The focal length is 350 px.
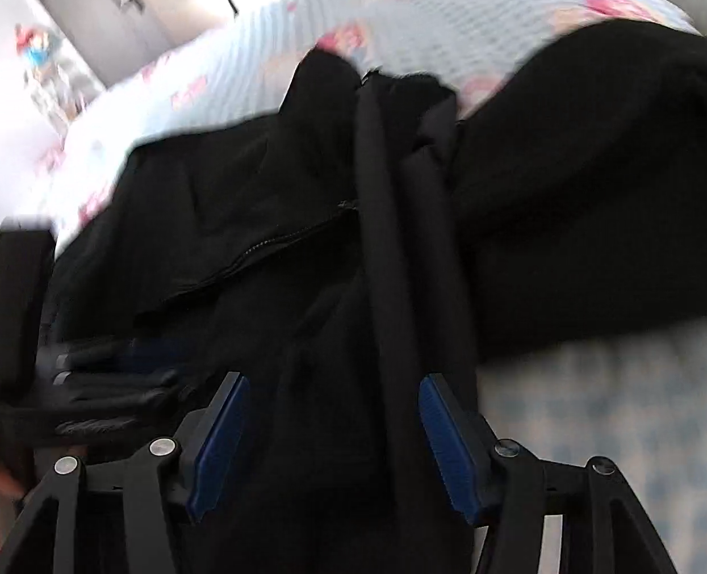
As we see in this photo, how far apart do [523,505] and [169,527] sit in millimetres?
66

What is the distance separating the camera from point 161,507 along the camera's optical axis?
0.049 m

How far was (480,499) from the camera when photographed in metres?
0.061

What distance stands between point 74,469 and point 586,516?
0.365 ft

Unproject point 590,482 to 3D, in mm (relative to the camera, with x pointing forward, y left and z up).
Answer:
(56, -54, -43)

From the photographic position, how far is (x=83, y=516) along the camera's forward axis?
0.142ft

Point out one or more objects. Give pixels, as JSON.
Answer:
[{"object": "white floral-print cover", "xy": [417, 17]}]

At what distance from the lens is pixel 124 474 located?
59 mm

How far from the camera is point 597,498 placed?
0.167 ft

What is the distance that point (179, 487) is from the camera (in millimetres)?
59

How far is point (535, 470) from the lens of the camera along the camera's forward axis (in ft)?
0.207

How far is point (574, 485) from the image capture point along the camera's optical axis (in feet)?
0.197

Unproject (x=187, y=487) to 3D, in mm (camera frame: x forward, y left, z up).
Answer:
(59, 34, -42)
